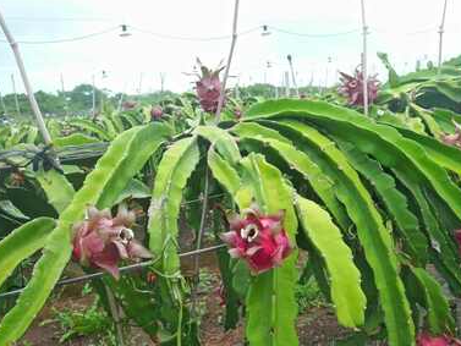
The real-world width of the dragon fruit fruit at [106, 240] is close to 0.11 meters.
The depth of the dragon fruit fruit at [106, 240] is 1.24 meters.
